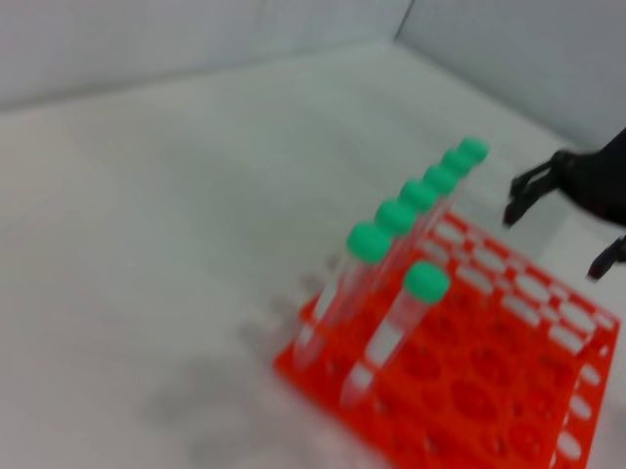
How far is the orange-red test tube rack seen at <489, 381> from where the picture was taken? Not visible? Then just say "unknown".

approx. 35.1 cm

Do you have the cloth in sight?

nope

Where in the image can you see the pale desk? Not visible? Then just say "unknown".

<147, 244>

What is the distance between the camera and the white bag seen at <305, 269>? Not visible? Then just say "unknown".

unknown

